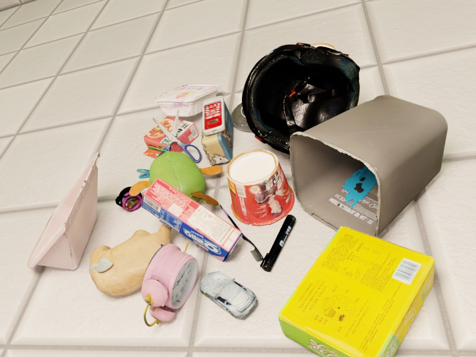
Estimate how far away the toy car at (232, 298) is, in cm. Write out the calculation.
Opposite edges: (205, 275), (252, 311)
Actual size ≈ 10.9 cm
Size in the image = √((252 − 205)² + (311 − 275)²) = 59 px
Focal length ≈ 450 px
Distance = focal length × actual size / size in the image = 450 × 10.9 / 59 = 83.1 cm
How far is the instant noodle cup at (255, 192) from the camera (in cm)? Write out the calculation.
Opposite edges: (258, 149), (258, 226)
Actual size ≈ 16.1 cm
Size in the image = 226 − 149 = 77 px
Distance = focal length × actual size / size in the image = 450 × 16.1 / 77 = 94.1 cm
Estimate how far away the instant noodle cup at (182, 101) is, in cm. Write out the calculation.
Opposite edges: (161, 110), (218, 88)
Actual size ≈ 17.5 cm
Size in the image = √((218 − 161)² + (110 − 88)²) = 61 px
Distance = focal length × actual size / size in the image = 450 × 17.5 / 61 = 129.1 cm
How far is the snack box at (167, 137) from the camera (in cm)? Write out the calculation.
Opposite edges: (144, 135), (198, 135)
Actual size ≈ 14.8 cm
Size in the image = 198 − 144 = 54 px
Distance = focal length × actual size / size in the image = 450 × 14.8 / 54 = 123.3 cm
